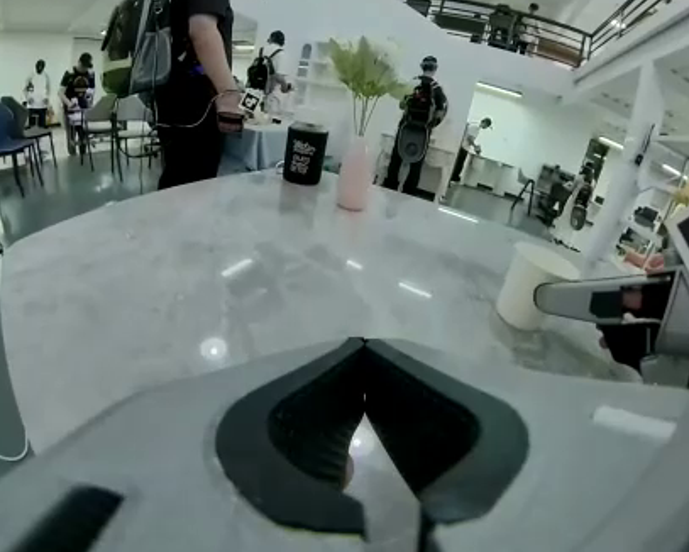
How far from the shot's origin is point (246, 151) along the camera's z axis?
40.96 inches

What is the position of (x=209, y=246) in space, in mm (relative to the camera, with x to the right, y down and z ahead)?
(-149, -28, 267)

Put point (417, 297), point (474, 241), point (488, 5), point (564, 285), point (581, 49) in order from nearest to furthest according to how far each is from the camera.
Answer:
point (564, 285)
point (417, 297)
point (474, 241)
point (581, 49)
point (488, 5)

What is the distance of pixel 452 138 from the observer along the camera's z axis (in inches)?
116.57

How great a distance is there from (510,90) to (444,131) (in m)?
2.474

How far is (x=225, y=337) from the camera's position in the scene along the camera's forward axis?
0.183m

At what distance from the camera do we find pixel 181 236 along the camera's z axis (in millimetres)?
270

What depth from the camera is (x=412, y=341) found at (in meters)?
0.214

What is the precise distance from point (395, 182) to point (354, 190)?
9.426ft

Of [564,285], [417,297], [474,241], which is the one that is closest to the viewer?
[564,285]

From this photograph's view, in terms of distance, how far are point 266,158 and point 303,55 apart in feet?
11.015

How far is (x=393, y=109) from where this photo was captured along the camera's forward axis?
297.5 cm

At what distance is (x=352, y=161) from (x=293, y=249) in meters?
0.195

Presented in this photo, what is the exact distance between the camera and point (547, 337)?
0.765 ft

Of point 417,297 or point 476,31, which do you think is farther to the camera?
point 476,31

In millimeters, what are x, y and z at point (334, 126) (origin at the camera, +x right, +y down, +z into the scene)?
(-181, -2177, 3326)

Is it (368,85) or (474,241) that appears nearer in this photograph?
(368,85)

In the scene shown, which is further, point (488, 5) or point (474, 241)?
point (488, 5)

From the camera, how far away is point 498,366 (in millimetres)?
199

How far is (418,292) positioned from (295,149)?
36.3 cm

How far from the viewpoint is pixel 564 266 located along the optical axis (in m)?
0.202

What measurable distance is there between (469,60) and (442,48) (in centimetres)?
42.2

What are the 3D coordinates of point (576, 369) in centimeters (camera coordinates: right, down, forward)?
(21.9, 10.5, 19.7)
